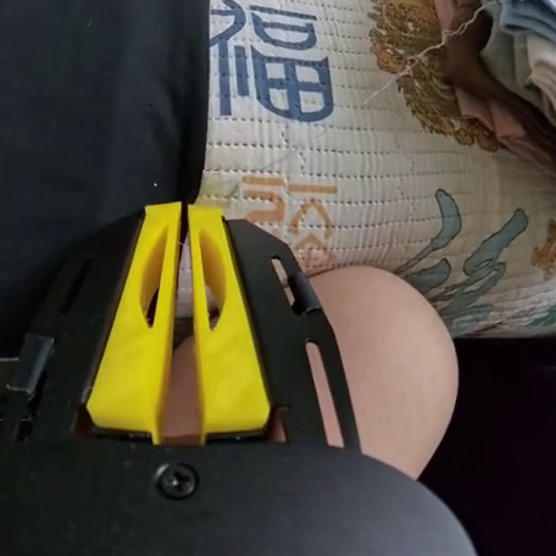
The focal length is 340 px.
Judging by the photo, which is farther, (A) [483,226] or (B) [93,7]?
(A) [483,226]

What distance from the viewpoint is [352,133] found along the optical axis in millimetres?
224

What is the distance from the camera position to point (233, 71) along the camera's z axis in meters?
0.197

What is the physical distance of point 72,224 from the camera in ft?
0.490

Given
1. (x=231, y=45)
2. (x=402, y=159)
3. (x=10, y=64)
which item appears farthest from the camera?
(x=402, y=159)

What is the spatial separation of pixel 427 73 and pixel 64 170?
0.962 ft

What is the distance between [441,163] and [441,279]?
0.095 m

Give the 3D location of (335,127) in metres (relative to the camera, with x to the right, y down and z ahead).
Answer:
(0.043, -0.099, 0.219)

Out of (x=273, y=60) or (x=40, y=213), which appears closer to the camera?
(x=40, y=213)

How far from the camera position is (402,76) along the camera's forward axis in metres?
0.242

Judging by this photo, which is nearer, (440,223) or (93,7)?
(93,7)

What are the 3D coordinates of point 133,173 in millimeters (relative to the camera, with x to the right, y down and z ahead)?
(-76, -55, 164)

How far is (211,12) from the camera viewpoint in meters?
0.196

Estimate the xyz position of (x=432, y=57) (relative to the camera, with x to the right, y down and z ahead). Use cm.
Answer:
(15.3, -18.5, 26.0)

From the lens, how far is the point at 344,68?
0.225 m

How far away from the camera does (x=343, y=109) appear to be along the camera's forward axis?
22.2 cm

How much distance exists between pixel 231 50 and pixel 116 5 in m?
0.084

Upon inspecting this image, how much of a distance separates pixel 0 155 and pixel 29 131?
0.022 m

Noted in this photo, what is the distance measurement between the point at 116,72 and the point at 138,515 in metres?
0.204

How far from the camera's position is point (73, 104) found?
0.148 meters

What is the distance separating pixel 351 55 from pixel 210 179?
15.3 cm

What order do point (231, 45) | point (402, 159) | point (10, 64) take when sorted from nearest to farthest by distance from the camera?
1. point (10, 64)
2. point (231, 45)
3. point (402, 159)

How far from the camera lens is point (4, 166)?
13.3 centimetres
